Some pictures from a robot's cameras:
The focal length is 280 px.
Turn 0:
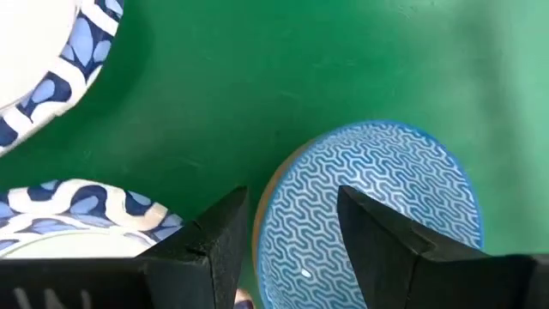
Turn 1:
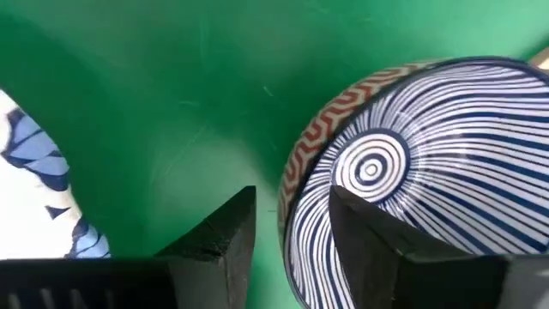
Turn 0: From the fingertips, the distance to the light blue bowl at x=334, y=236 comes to 0.04 m.
